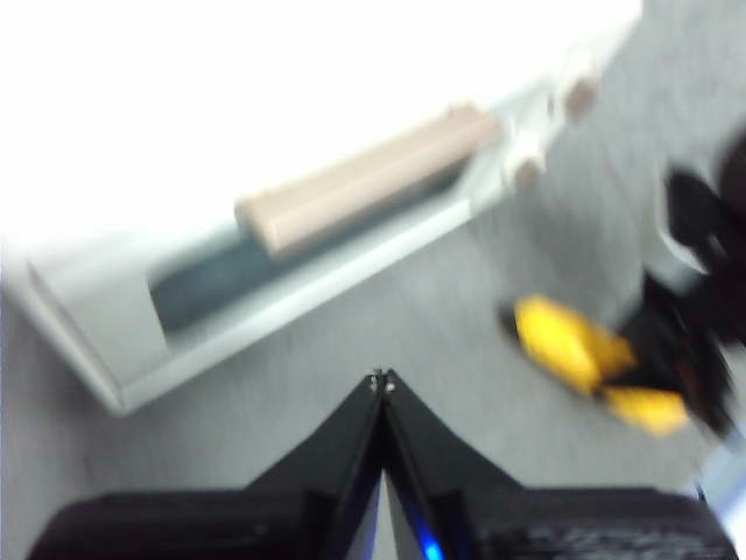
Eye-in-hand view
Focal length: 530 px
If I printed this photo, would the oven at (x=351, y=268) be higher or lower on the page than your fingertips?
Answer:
higher
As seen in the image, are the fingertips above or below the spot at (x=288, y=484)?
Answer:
above
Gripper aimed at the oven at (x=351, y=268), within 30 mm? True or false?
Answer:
false
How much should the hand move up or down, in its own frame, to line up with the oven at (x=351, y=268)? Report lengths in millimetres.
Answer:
54 down
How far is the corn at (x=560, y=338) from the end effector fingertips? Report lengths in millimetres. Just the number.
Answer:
303
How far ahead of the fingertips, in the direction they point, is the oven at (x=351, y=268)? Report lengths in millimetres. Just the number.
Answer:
253
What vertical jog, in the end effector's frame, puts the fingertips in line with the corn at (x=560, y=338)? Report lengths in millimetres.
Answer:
108 down
